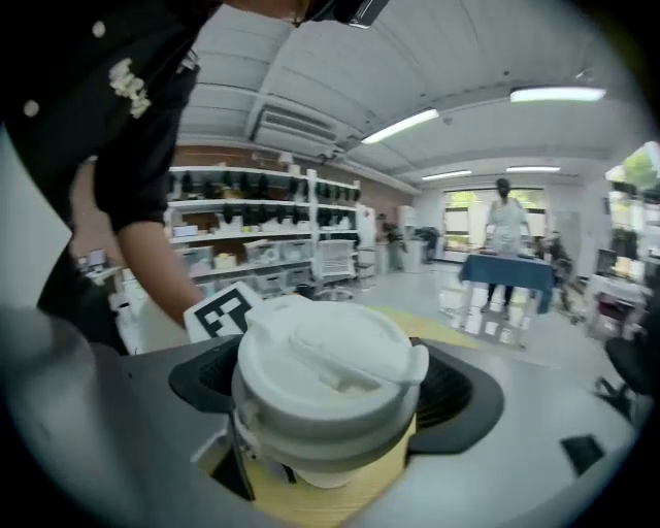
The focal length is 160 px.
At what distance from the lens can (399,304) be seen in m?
2.37

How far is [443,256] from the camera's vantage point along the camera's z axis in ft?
15.40

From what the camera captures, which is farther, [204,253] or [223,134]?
[223,134]

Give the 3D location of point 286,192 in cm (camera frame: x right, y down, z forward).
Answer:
(-63.4, -103.4, 220.4)

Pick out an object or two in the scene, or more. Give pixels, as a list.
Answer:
- seemingly plastic lid [324, 361]

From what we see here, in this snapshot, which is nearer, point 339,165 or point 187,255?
point 187,255

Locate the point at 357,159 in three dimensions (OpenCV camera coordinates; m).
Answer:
(0.645, -2.257, 3.089)

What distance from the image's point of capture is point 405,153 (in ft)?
8.85

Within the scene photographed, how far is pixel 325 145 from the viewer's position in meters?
2.34

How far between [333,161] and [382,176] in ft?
4.93

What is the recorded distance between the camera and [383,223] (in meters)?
4.32

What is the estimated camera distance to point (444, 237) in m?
4.56

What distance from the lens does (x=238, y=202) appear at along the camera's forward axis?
1.67m

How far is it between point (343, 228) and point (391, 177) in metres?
2.44

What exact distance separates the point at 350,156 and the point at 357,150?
277 mm

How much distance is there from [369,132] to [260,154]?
1.86 metres

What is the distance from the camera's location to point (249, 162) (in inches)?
90.81

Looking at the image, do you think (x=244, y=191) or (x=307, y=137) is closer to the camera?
(x=244, y=191)
